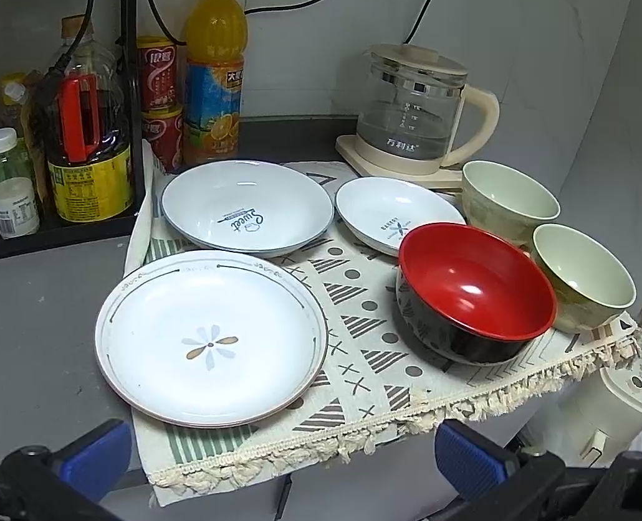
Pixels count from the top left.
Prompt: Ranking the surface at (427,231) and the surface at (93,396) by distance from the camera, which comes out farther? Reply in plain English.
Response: The surface at (427,231) sits farther back.

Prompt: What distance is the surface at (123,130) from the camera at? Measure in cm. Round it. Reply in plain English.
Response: The surface at (123,130) sits about 48 cm away.

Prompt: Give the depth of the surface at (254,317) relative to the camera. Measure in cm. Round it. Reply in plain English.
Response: 44 cm from the camera.

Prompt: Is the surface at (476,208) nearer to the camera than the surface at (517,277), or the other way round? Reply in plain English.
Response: The surface at (517,277) is closest.

